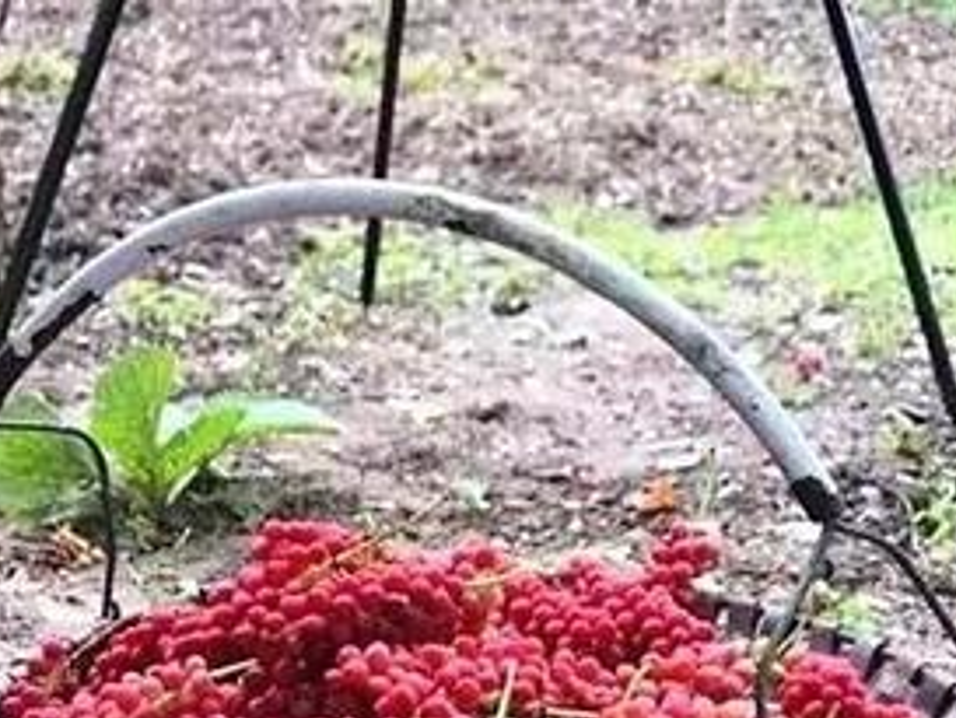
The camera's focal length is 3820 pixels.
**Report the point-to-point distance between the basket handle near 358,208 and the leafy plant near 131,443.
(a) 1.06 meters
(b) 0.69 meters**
b

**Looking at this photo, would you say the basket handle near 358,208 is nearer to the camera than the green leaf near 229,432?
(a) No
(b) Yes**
b

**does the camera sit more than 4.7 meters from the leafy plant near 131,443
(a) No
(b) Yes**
a

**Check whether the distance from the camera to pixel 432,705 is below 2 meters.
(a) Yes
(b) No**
a

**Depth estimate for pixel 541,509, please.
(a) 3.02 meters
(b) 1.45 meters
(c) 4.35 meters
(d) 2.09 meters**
d

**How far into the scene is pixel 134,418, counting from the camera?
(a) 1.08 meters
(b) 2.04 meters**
b

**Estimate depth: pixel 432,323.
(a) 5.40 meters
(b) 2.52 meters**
b

